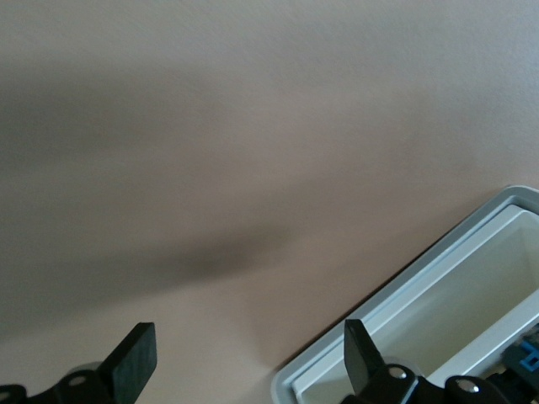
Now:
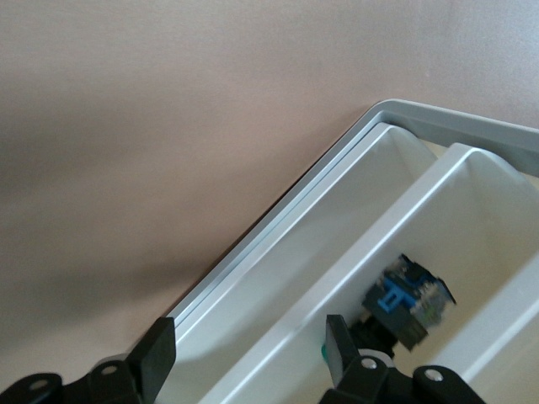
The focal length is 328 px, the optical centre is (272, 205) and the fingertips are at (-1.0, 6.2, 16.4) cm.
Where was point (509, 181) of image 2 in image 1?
out of view
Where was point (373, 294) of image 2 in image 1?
[513, 354]
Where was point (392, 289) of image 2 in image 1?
[532, 353]
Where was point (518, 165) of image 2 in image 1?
out of view
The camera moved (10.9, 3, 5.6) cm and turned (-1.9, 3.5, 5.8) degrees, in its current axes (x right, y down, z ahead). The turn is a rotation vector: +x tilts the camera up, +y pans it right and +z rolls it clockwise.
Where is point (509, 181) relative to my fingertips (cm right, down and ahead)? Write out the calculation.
In image 1: out of view, so can't triangulate
Depth ≈ 17.3 cm
Right of the camera ≈ 12.7 cm
Down from the camera ≈ -1.3 cm
Offset = (right, down, depth) − fingertips = (12.7, -1.3, 17.3) − (-1.0, 6.2, 16.4) = (13.7, -7.5, 0.9) cm
Would the fingertips close on that exact spot? no
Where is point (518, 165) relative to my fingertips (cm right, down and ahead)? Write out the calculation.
In image 1: out of view, so can't triangulate
Depth ≈ 16.8 cm
Right of the camera ≈ 12.8 cm
Down from the camera ≈ -2.1 cm
Offset = (right, down, depth) − fingertips = (12.8, -2.1, 16.8) − (-1.0, 6.2, 16.4) = (13.8, -8.3, 0.4) cm
Would the fingertips close on that exact spot? no
